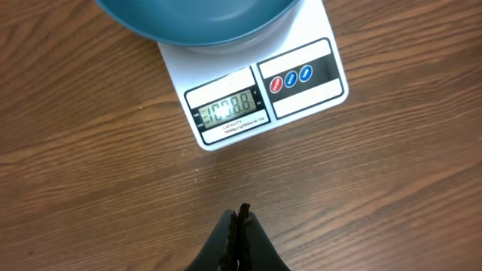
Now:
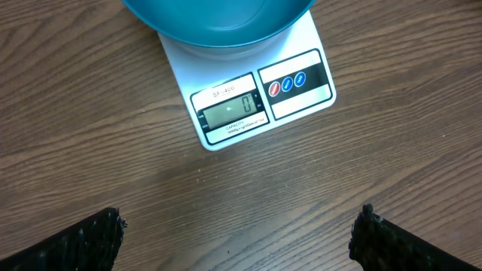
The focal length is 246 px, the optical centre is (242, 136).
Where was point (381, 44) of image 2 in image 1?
[408, 28]
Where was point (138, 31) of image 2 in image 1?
hidden
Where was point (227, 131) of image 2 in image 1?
[224, 130]
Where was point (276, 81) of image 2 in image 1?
[277, 76]
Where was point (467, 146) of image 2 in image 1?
out of view
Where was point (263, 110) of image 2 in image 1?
[264, 108]
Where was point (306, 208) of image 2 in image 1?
[310, 214]
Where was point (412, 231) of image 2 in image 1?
[434, 246]
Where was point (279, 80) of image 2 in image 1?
[282, 75]
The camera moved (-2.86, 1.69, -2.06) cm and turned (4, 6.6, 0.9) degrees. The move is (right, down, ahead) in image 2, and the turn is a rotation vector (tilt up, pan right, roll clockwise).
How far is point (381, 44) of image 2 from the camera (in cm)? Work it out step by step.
Same point in image 1: (408, 28)
Lens distortion: small
Without the rotation = (408, 28) rotated by (-4, -6.6, -0.9) degrees = (365, 52)
Parallax in x = 365 - 381 = -16 px
Pixels from centre = 365 - 242 = 123 px
Depth = (focal length · move right - pixels from centre · move ahead) / parallax = (246 · (-2.86) - 123 · (-2.06)) / (-16) = (-703.56 - (-253.38)) / (-16) = -450.18 / (-16) = 28.1 cm
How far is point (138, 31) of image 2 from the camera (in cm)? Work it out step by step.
Same point in image 1: hidden, so can't triangulate
Depth ≈ 26.0 cm
